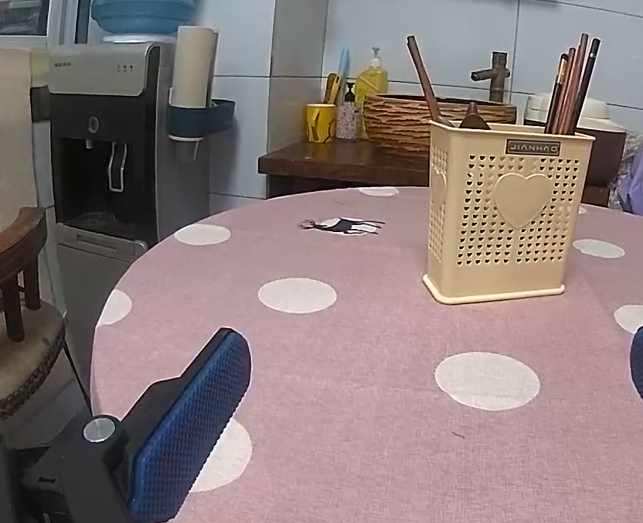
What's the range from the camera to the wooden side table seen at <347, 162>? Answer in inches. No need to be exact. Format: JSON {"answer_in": 41}
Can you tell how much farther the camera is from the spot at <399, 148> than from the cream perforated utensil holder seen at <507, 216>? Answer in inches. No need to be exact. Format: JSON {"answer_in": 26}
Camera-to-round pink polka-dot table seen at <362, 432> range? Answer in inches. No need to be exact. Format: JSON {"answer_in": 10}
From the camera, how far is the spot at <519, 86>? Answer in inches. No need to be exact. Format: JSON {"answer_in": 49}
